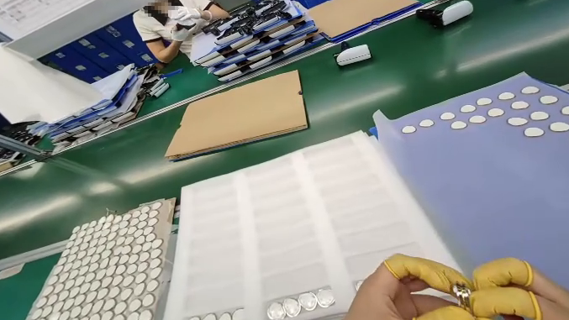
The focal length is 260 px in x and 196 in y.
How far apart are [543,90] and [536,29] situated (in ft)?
1.75

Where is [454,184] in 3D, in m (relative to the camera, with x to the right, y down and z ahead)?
(0.290, 0.053, 0.475)

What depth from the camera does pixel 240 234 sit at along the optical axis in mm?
579

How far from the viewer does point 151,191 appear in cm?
170.3

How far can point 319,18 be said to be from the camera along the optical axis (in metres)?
1.76

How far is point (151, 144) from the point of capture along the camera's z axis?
1599 millimetres

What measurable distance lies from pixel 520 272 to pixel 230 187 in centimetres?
52.5

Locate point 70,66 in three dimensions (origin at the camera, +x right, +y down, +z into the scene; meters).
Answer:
(-3.254, -1.858, 3.654)

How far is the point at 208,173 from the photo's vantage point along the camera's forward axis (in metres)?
1.55

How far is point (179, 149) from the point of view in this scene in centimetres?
88.5

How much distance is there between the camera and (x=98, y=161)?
5.320 feet

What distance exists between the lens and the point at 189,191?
710mm

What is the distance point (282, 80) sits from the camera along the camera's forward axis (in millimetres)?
839

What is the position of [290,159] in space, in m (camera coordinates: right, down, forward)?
(0.013, -0.004, 0.630)
